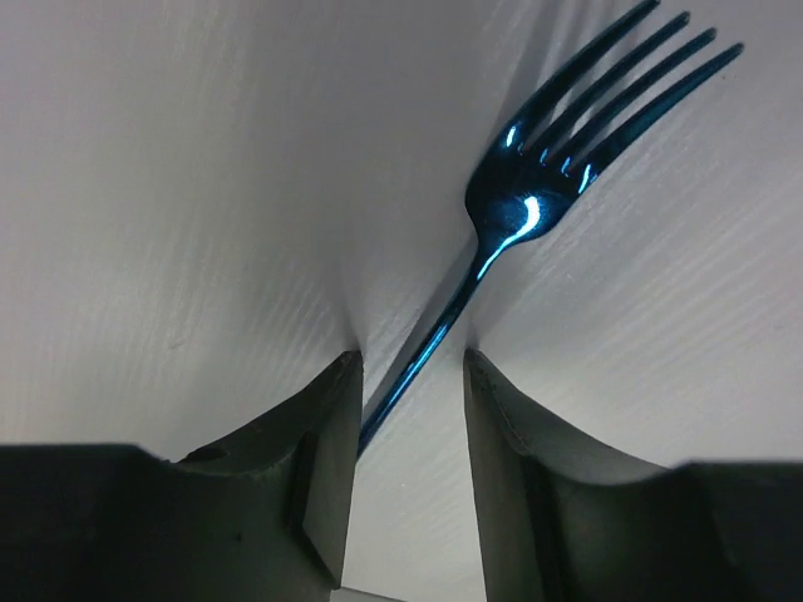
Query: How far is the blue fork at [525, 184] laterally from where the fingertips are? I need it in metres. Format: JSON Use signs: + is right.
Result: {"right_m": 0.025}
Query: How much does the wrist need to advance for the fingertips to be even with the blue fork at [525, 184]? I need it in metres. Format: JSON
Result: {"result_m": 0.007}
